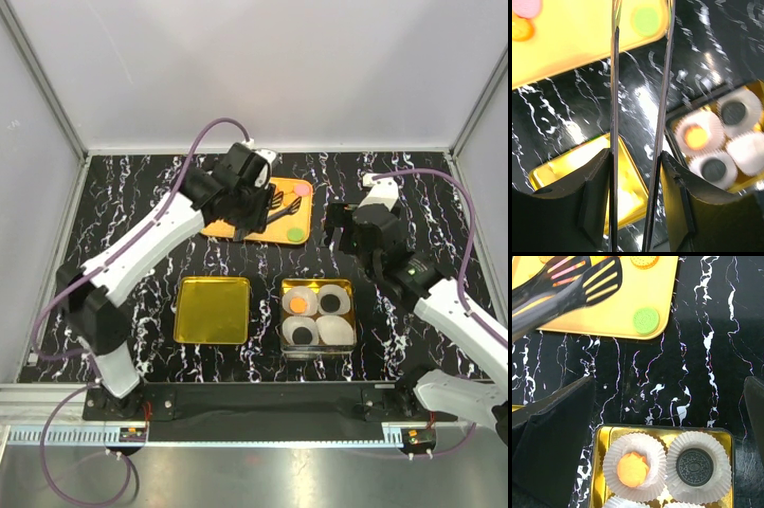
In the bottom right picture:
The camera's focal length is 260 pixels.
open gripper how much for the orange cookie at [631, 468]?

approximately 4.0 centimetres

